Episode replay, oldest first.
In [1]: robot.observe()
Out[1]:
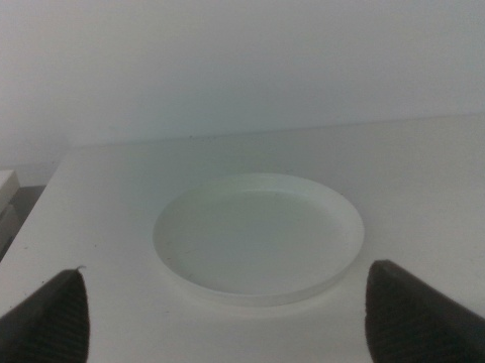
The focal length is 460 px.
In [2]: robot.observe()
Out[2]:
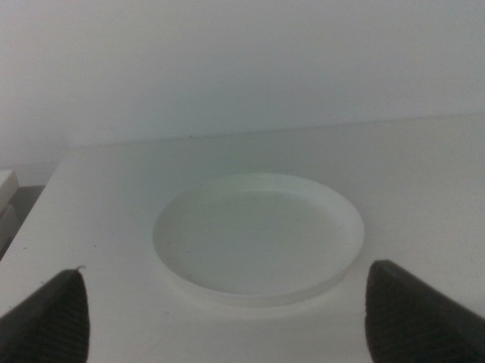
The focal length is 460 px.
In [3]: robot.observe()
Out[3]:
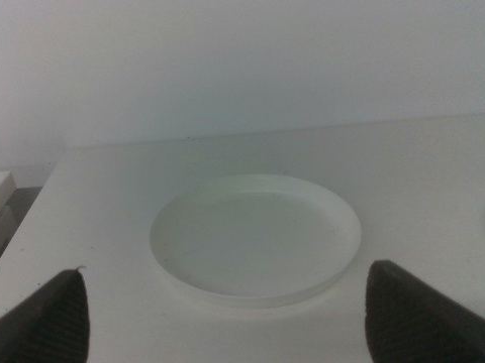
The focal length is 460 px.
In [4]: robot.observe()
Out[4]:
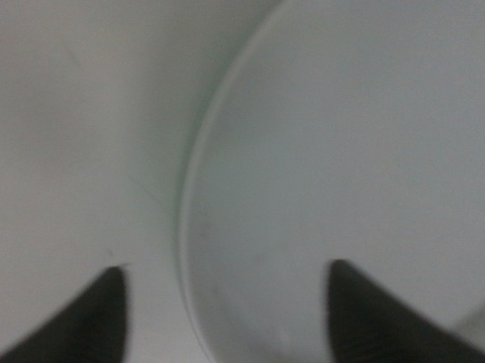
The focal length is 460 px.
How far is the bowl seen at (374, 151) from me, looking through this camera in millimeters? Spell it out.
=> One hundred seventy-eight millimetres.
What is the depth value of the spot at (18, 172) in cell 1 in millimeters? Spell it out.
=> Six hundred thirty-eight millimetres.
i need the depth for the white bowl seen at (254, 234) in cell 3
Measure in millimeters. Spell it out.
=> Four hundred eighteen millimetres.
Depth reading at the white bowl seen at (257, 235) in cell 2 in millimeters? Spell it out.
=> Four hundred fifteen millimetres.
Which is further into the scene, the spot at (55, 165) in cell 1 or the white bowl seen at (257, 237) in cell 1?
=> The spot at (55, 165) in cell 1.
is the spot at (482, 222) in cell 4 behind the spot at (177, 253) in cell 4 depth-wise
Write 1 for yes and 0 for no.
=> 1
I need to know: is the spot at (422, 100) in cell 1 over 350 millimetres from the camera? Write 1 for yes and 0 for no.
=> 1
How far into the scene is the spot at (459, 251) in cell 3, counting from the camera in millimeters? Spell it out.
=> Three hundred eighty-five millimetres.
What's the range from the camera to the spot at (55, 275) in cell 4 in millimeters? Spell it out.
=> One hundred fifty-one millimetres.
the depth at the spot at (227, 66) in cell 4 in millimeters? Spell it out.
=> One hundred fifty-four millimetres.
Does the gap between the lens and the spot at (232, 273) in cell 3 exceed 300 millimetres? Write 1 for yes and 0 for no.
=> 1
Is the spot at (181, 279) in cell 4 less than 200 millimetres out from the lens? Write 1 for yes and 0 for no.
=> 1
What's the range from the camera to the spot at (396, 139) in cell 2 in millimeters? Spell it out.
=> Five hundred eighty-one millimetres.
